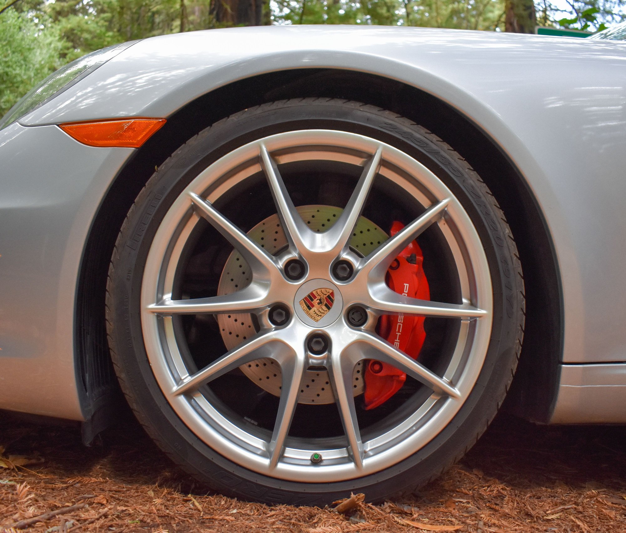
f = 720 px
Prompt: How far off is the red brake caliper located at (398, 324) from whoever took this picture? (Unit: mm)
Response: Approx. 1212 mm.

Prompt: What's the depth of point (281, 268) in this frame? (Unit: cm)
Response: Approx. 112.0 cm.

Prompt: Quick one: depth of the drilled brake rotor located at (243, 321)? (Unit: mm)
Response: Approx. 1256 mm.

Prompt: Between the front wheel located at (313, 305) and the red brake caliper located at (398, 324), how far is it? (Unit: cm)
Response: Approx. 17.1 cm.

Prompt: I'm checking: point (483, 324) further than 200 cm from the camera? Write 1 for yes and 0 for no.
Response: 0

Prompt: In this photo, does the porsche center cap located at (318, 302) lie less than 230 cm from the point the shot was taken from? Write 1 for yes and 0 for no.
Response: 1

